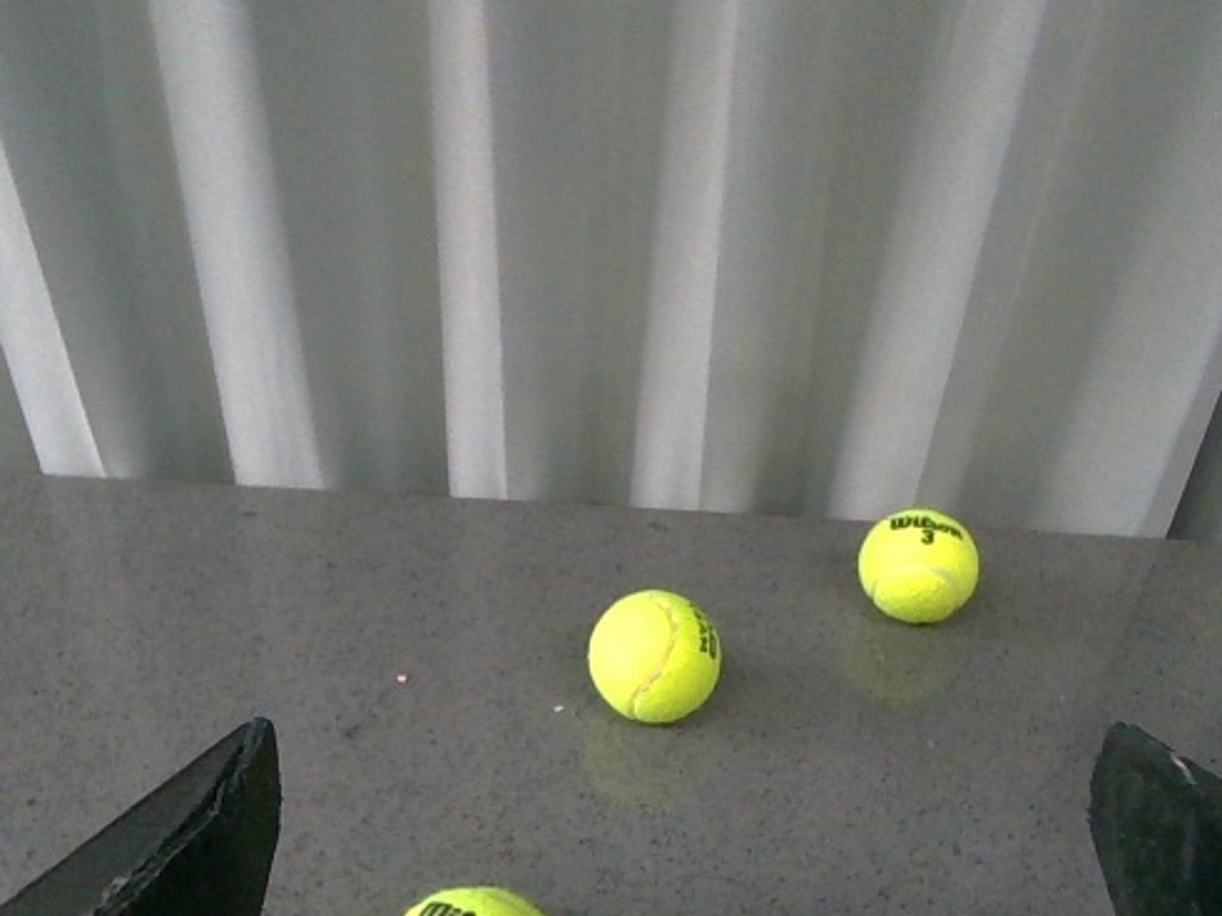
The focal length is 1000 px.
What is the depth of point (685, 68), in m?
0.559
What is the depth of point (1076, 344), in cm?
65.8
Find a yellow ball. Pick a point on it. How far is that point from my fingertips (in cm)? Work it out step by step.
Where the fingertips would meet: at (673, 764), depth ≈ 10.2 cm
Yellow ball: at (917, 558), depth ≈ 57.5 cm
Ahead = object depth − fingertip depth = 57.5 − 10.2 = 47.3 cm
Right of the fingertips ≈ 18.3 cm
Down from the fingertips ≈ -1.9 cm
Distance = √(ahead² + right² + down²) = √(47.3² + 18.3² + (-1.9)²) = 50.8 cm
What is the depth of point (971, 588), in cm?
58.6
